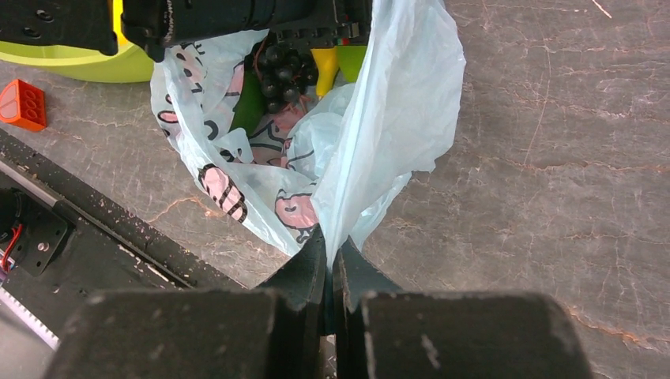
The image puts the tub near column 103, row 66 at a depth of 35.7 cm.
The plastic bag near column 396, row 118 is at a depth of 15.3 cm.
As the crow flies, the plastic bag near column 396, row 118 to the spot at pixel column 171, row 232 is 30.2 cm.
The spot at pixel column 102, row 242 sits 38.1 cm from the camera.
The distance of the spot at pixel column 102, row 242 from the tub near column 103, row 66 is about 19.1 cm.
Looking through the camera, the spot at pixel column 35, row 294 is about 38.3 cm away.
